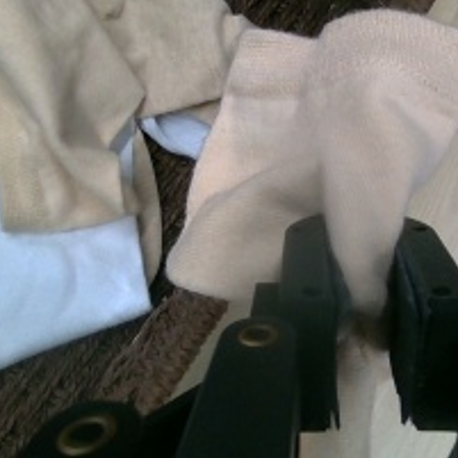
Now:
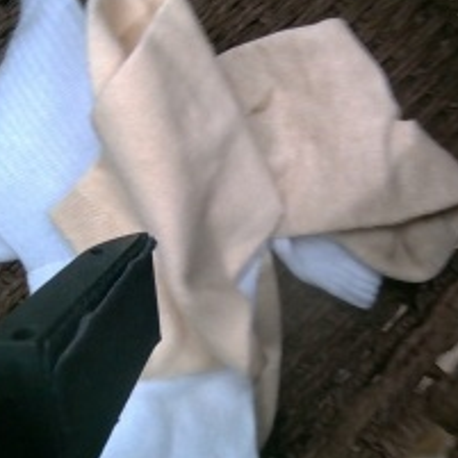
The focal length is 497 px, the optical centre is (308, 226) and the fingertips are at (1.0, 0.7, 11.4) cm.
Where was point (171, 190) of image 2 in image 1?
[36, 66]
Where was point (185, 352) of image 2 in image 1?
[77, 207]
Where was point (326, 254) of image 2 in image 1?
[187, 128]
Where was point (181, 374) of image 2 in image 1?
[77, 226]
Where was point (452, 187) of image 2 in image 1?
[277, 63]
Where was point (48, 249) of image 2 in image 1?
out of view
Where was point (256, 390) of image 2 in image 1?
[142, 237]
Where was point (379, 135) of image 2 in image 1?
[211, 25]
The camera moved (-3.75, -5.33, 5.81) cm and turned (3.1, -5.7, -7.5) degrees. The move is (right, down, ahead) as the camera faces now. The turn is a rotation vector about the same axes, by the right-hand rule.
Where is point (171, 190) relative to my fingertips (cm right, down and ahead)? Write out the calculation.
Match in image 1: (36, 66)
Lens distortion: small
Corrected for the turn = (36, 66) rotated by (-3.1, 5.7, 7.5) degrees = (121, 73)
Parallax in y = 73 − 190 = -117 px
Pixels from centre = 73 − 226 = -153 px
Depth = (focal length × move down − pixels from centre × move ahead) ÷ parallax = (497 × (-5.33) − (-153) × 5.81) ÷ (-117) = (-2649.01 − (-888.93)) ÷ (-117) = -1760.08 ÷ (-117) = 15.0 cm
Right of the camera = (x − centre x) × depth ÷ focal length = (171 − 308) × 15.0 ÷ 497 = -4.1 cm
Down from the camera = (y − centre y) × depth ÷ focal length = (190 − 226) × 15.0 ÷ 497 = -1.1 cm
Offset = (right, down, depth) − fingertips = (-4.1, -1.1, 15.0) − (1.0, 0.7, 11.4) = (-5.1, -1.8, 3.6) cm
Would closing now pinch that exact spot? no
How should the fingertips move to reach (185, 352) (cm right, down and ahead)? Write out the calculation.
Match in image 1: (77, 207)
Lens distortion: small
Corrected for the turn = (77, 207) rotated by (-3.1, 5.7, 7.5) degrees = (137, 208)
Parallax in y = 208 − 352 = -144 px
Pixels from centre = 208 − 226 = -18 px
Depth = (focal length × move down − pixels from centre × move ahead) ÷ parallax = (497 × (-5.33) − (-18) × 5.81) ÷ (-144) = (-2649.01 − (-104.58)) ÷ (-144) = -2544.43 ÷ (-144) = 17.7 cm
Right of the camera = (x − centre x) × depth ÷ focal length = (185 − 308) × 17.7 ÷ 497 = -4.4 cm
Down from the camera = (y − centre y) × depth ÷ focal length = (352 − 226) × 17.7 ÷ 497 = 4.5 cm
Offset = (right, down, depth) − fingertips = (-4.4, 4.5, 17.7) − (1.0, 0.7, 11.4) = (-5.4, 3.8, 6.3) cm
Would closing now pinch that exact spot? no
